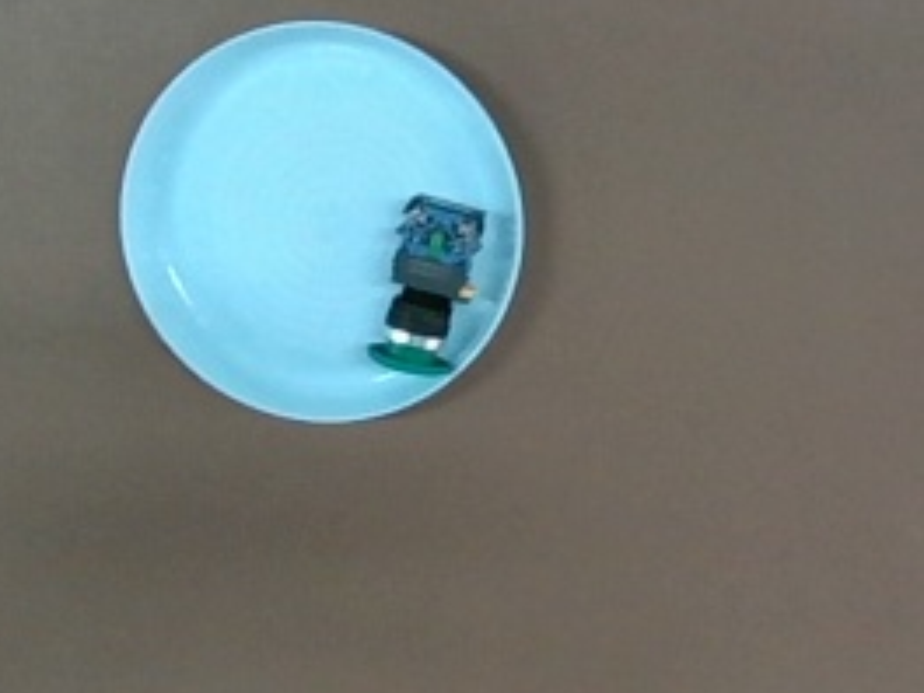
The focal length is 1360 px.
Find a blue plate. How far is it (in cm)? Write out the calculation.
Position in the image: (285, 148)
Edges: (231, 40), (412, 404)
Apparent span = sqrt((412 - 231)^2 + (404 - 40)^2) = 407 px
Actual span: about 18.5 cm
Distance from the camera = focal length * actual span / apparent span = 1360 * 18.5 / 407 = 61.8 cm
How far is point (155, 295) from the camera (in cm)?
63.1
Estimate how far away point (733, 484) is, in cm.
65.0
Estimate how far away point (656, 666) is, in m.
0.66
